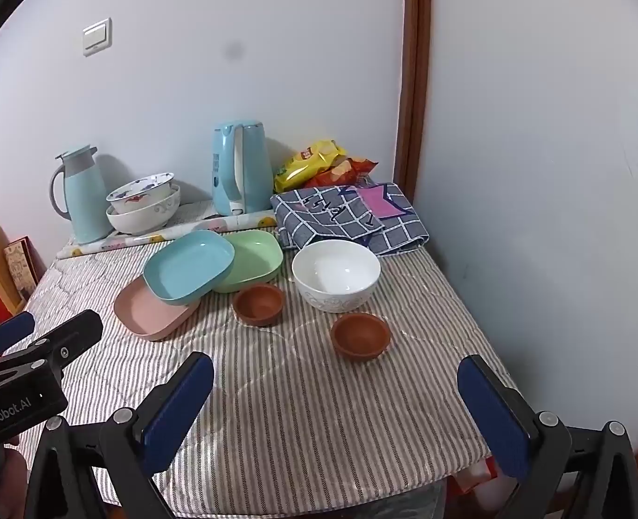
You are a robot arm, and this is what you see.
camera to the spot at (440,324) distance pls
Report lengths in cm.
38.2 cm
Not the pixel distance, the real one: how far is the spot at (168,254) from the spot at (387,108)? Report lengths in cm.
63.8 cm
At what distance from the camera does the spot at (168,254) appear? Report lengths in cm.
44.2 cm
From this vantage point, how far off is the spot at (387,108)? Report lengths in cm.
68.4 cm
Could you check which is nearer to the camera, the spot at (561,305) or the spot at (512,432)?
the spot at (512,432)
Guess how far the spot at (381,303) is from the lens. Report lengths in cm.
41.7 cm
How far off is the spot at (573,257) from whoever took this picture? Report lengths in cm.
29.2 cm
